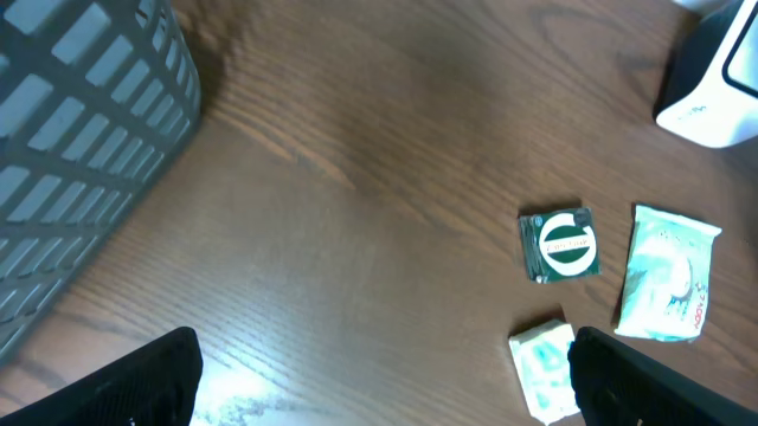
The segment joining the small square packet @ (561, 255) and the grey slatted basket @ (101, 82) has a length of 351 millimeters.
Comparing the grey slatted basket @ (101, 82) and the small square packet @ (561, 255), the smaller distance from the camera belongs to the grey slatted basket.
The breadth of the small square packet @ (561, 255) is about 66 millimeters.
